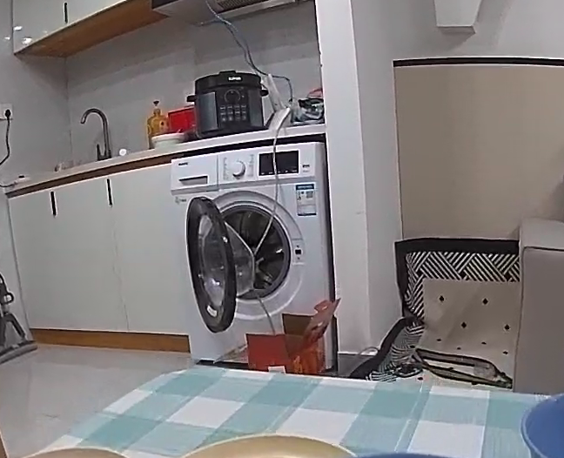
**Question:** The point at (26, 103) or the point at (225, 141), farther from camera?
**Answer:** The point at (26, 103).

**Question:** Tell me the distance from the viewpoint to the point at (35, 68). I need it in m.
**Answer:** 2.89 m.

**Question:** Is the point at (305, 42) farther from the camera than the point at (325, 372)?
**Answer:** Yes.

